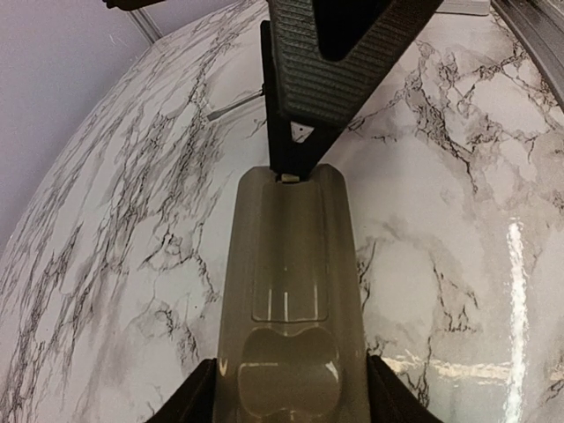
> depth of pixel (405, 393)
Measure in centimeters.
approx. 6.5 cm
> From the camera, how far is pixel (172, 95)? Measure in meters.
approx. 0.318 m
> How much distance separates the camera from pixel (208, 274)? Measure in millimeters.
approx. 149 mm
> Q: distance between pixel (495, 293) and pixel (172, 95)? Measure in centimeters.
approx. 35.8 cm
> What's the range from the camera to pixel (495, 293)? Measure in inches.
approx. 3.5 in
